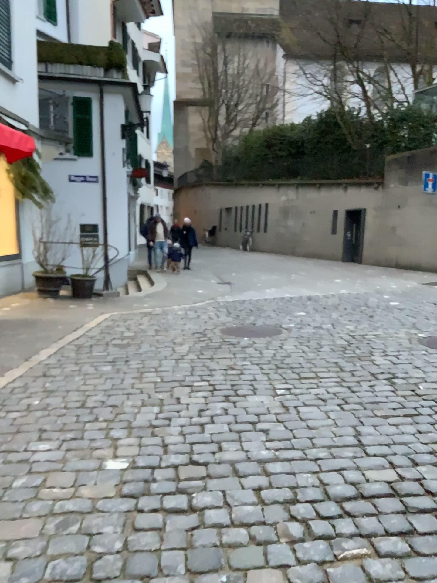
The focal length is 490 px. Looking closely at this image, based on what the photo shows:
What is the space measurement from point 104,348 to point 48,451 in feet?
7.26

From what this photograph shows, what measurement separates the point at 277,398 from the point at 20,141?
2.62 meters

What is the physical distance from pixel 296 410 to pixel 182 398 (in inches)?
32.5

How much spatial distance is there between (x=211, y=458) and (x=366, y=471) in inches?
32.0

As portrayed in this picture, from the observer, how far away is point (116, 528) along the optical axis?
2062 millimetres

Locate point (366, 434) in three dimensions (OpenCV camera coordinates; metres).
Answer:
(0.89, 0.90, 2.92)

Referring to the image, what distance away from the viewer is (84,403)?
346 cm

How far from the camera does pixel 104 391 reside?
370cm

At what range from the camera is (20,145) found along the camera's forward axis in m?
3.47

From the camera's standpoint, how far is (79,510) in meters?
2.18

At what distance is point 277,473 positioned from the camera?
2488 millimetres

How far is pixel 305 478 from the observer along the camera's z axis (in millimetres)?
2439

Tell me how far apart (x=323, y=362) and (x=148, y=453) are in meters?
2.23

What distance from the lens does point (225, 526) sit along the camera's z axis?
6.80 feet

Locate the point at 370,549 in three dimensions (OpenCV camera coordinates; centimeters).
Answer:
(61, 104, 193)

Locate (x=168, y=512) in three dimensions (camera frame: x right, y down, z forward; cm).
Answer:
(-22, 101, 217)

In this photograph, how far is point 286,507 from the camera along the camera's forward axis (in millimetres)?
2197
